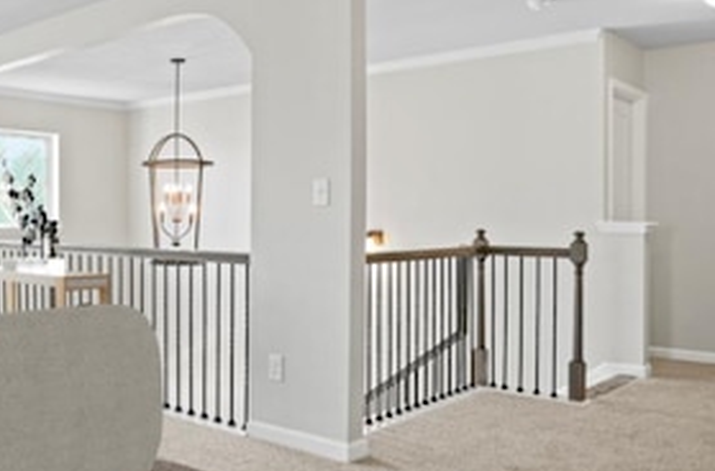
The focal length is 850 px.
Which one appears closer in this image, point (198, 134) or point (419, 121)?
point (419, 121)

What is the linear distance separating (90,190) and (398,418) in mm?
5496

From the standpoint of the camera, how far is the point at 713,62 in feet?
22.1

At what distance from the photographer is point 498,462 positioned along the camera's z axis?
3.90 metres

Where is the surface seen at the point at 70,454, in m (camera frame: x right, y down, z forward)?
(-0.82, 0.63, 2.33)

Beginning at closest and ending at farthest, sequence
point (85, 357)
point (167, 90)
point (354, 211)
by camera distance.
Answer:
point (85, 357) → point (354, 211) → point (167, 90)

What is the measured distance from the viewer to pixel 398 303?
5192 mm

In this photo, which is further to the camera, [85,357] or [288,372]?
[288,372]

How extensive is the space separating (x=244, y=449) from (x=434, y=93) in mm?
3918

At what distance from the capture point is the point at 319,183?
12.6 ft

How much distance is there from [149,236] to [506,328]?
461 centimetres

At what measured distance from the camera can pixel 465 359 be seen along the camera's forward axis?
18.8 ft

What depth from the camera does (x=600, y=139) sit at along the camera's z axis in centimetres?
614

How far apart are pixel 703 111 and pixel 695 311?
147cm

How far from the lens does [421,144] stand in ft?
23.0

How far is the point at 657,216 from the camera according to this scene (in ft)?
22.9

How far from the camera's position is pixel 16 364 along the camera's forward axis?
7.17 ft

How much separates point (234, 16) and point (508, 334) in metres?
3.47

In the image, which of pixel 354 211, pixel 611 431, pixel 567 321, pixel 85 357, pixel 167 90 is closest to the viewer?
pixel 85 357

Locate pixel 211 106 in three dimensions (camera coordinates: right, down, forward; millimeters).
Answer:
(-1520, -1339, 8618)

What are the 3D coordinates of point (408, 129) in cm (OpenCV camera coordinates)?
(38, -86, 709)

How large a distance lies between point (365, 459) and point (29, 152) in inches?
233

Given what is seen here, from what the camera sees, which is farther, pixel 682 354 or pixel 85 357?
pixel 682 354
